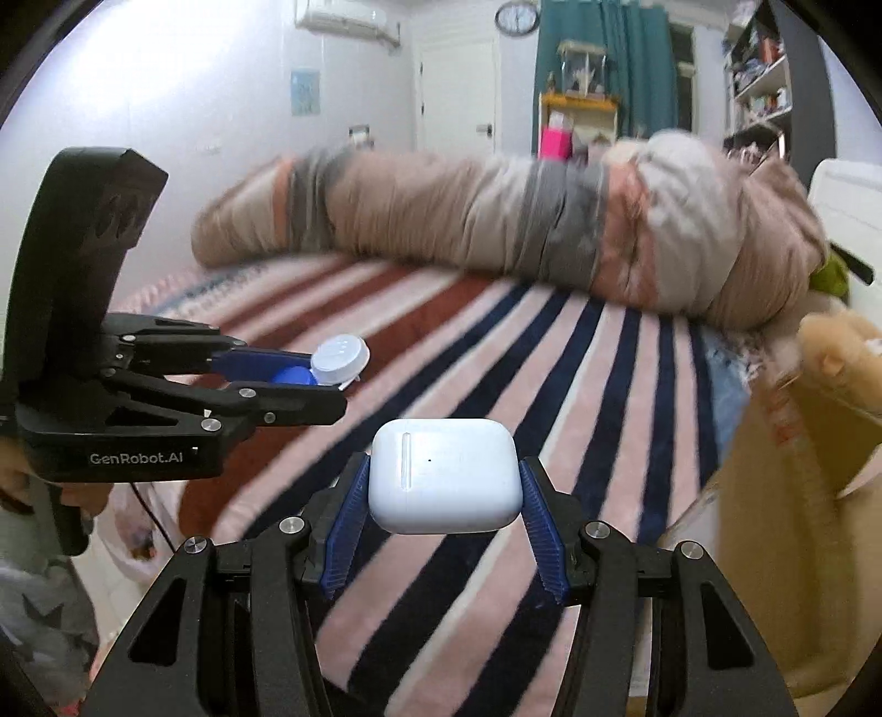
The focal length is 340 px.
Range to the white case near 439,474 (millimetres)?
105
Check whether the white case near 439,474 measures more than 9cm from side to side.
no
